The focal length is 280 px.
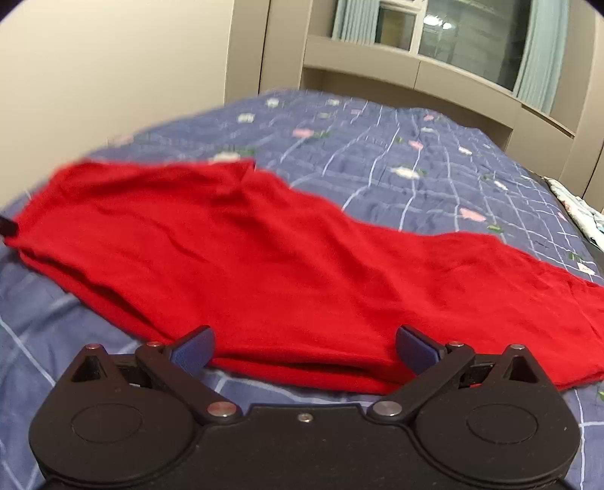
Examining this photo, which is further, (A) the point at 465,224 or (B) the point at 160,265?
(A) the point at 465,224

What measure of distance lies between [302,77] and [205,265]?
1740 mm

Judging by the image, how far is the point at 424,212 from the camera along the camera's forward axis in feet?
1.061

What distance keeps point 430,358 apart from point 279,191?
0.617 feet

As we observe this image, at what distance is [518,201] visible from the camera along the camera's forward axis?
42.8cm

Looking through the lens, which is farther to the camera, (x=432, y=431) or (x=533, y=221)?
(x=533, y=221)

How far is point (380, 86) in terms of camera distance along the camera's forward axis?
1.509m

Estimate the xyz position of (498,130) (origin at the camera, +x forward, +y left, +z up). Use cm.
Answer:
(133.6, -119.8, 81.0)

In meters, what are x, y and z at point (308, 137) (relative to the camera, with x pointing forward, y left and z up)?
(0.491, -0.003, 0.227)

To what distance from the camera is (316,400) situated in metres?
0.138

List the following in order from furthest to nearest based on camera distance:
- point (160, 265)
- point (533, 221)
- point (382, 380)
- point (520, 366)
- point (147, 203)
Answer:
point (533, 221) → point (147, 203) → point (160, 265) → point (382, 380) → point (520, 366)

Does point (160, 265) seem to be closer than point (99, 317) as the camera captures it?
No

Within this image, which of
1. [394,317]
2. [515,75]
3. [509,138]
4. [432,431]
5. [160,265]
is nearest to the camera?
[432,431]

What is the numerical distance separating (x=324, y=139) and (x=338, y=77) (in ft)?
4.890

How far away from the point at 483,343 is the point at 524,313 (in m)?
0.064

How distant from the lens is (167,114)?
127.7 centimetres

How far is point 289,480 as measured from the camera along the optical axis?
1.45 inches

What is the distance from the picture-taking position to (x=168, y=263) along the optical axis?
19.5cm

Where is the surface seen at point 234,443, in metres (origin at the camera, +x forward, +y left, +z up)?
(0.045, 0.014, -0.036)

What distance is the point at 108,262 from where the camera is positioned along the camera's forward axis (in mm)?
172

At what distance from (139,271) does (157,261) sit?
0.80 inches

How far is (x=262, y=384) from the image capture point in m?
0.141

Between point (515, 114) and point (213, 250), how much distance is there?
182.2 centimetres
